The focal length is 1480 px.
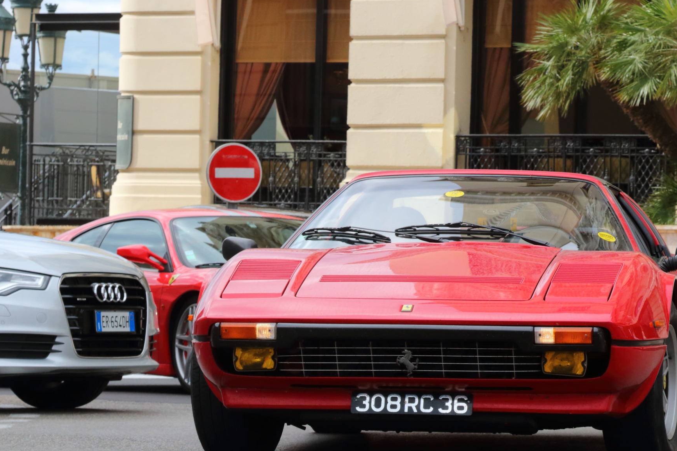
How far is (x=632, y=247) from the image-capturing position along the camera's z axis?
6.59 m

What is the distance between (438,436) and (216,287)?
80.4 inches

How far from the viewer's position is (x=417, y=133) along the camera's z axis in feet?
63.5

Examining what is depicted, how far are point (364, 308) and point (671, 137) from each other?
11835mm

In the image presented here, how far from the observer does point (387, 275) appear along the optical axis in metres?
5.92

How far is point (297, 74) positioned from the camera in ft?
71.3

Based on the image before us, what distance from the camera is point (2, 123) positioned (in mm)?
27168

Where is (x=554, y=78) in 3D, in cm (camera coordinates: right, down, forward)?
(237, -162, 1632)

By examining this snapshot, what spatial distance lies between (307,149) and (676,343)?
48.8 ft

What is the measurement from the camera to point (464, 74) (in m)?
20.0

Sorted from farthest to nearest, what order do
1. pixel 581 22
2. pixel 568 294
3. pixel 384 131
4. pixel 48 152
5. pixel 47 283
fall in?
pixel 48 152
pixel 384 131
pixel 581 22
pixel 47 283
pixel 568 294

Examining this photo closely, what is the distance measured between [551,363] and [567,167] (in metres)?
13.9

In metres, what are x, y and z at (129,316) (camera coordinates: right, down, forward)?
(-1.31, 0.57, 9.33)

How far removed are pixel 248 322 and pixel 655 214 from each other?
38.3 feet

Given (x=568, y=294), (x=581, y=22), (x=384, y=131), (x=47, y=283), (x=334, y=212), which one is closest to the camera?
(x=568, y=294)

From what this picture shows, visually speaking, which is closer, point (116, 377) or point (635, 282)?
point (635, 282)

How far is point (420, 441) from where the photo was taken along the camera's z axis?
7409 millimetres

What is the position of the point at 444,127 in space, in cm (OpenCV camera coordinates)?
(138, -128, 1937)

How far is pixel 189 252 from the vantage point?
11.1 m

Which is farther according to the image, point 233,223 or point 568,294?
point 233,223

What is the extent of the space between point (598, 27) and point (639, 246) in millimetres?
9783

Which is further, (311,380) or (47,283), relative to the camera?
(47,283)

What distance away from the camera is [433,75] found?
19.3 m
